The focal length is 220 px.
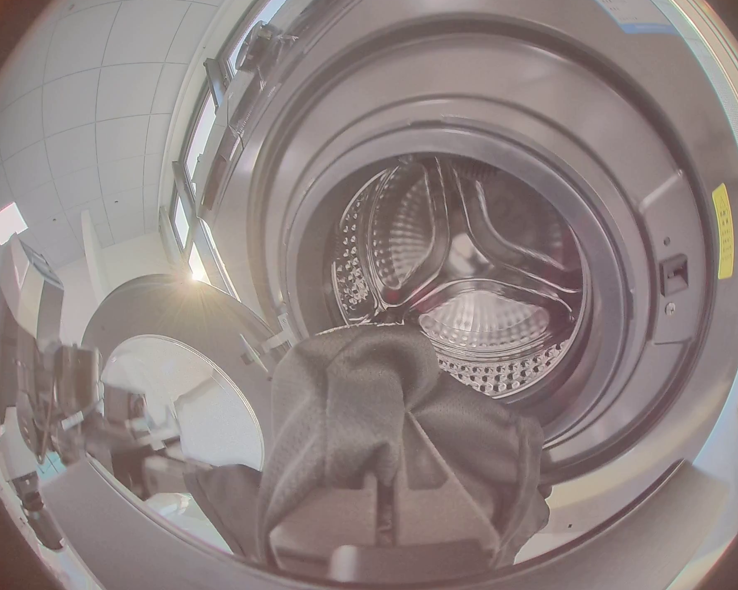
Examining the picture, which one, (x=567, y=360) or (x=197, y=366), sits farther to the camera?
(x=197, y=366)

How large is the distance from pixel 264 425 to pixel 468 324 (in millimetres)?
428

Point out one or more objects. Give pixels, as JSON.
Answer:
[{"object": "cloth", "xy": [370, 406]}]

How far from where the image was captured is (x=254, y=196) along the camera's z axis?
21.8 cm

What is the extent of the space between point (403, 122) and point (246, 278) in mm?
295

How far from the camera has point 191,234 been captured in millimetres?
2431

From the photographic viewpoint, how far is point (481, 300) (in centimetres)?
41.3

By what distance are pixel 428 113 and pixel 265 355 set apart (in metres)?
0.303

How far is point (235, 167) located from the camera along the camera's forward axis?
21.3cm

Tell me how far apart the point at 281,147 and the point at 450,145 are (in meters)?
0.160

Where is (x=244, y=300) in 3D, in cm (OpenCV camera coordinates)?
(-21.2, 1.0, 34.2)

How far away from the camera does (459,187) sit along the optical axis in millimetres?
349

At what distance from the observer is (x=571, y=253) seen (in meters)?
0.291

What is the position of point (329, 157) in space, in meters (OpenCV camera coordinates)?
(-0.032, -0.109, 0.152)

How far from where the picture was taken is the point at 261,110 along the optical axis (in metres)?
0.156

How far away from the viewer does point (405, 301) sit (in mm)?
524

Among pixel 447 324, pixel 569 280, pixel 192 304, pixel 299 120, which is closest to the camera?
pixel 299 120
